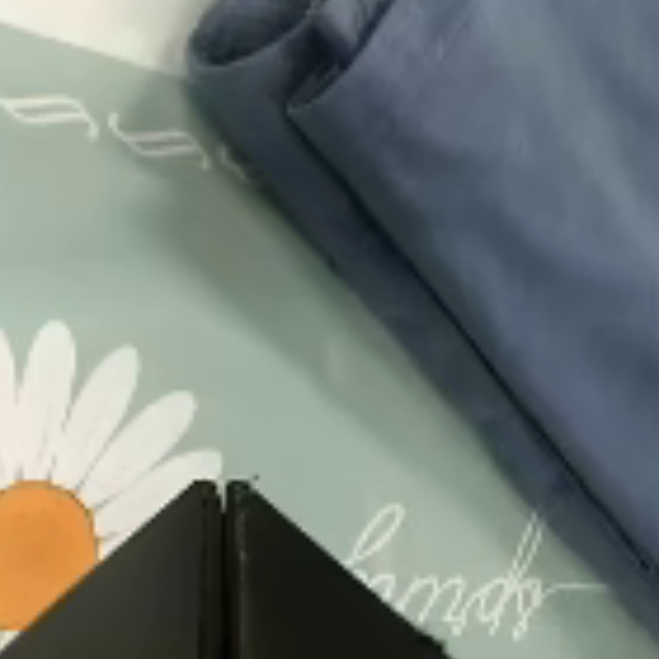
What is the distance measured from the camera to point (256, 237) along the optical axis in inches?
12.74

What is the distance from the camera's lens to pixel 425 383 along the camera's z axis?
0.363 meters

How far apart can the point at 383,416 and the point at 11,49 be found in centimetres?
15.5

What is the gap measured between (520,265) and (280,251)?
7.3 centimetres

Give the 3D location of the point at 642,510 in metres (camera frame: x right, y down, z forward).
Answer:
(0.102, 0.060, 0.379)

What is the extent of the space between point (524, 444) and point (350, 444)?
7.2 centimetres

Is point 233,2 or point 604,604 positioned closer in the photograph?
point 233,2

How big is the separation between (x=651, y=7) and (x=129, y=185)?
0.691 feet

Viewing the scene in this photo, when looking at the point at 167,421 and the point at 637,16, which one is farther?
the point at 637,16

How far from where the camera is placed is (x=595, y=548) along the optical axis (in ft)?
1.343

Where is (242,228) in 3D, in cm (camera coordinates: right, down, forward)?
(-2.5, -2.9, 32.1)

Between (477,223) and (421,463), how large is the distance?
3.14 inches

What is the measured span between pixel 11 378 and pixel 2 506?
3.2 cm

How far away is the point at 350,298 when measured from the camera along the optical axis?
344 millimetres

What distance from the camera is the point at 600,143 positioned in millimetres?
378

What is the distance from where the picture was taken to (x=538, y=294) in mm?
349

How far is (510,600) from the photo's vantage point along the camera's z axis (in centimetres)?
38.5

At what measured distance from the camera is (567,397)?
1.189 feet

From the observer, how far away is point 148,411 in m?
0.302

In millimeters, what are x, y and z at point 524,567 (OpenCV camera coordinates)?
(66, 81, 389)
